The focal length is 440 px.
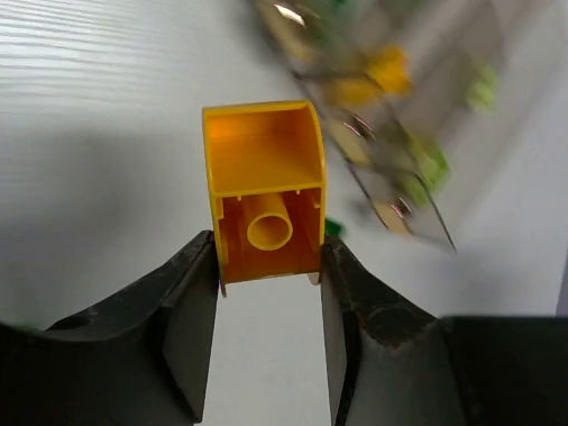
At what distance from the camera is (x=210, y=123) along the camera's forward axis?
0.13 meters

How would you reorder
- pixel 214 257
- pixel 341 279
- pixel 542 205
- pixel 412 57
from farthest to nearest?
1. pixel 542 205
2. pixel 412 57
3. pixel 214 257
4. pixel 341 279

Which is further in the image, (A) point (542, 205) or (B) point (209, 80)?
(A) point (542, 205)

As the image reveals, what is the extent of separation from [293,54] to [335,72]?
1.04 inches

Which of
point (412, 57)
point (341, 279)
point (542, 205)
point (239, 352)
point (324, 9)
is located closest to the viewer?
point (341, 279)

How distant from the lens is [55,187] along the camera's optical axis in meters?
0.21

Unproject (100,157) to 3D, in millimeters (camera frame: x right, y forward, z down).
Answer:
(-94, 225, -28)

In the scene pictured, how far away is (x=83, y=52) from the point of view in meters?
0.21

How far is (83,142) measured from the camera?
218mm

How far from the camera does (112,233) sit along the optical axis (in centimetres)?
23.8

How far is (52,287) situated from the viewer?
226mm

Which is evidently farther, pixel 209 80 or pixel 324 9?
pixel 209 80

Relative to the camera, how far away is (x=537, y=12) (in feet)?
1.22

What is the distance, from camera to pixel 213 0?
0.24 metres

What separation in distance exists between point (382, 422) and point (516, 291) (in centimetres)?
59.1

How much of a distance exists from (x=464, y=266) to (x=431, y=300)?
6.0 cm

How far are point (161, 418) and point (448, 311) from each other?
1.475 ft

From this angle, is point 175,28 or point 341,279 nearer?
point 341,279

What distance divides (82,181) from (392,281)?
28.0 cm

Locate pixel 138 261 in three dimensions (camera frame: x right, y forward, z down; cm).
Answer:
(-8.2, 25.1, 2.7)

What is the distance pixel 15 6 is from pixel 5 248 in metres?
0.11

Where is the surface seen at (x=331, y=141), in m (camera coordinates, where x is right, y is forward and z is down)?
(0.035, 0.319, -0.052)

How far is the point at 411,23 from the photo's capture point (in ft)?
1.12
